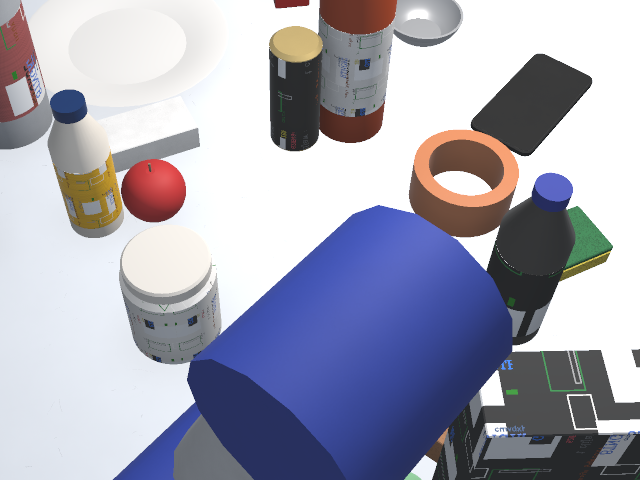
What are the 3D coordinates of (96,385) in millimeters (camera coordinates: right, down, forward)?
(-198, 129, 798)

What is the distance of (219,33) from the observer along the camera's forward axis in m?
1.072

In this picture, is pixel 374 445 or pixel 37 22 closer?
pixel 374 445

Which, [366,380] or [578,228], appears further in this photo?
[578,228]

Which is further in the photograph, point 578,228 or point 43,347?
point 578,228

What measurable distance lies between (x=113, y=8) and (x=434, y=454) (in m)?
0.683

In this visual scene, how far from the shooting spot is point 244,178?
0.953m

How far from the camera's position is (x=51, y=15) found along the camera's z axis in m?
1.085

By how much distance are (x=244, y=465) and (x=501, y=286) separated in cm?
41.0

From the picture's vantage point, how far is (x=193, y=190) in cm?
94.1

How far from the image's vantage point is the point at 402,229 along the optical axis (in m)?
0.396

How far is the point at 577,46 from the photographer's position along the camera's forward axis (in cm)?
110.3

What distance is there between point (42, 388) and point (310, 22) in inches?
22.14

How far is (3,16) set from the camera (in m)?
0.851

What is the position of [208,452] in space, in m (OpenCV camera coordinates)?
(-0.060, 0.115, 0.488)

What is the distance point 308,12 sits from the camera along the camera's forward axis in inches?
44.34

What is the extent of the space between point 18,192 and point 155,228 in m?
0.239
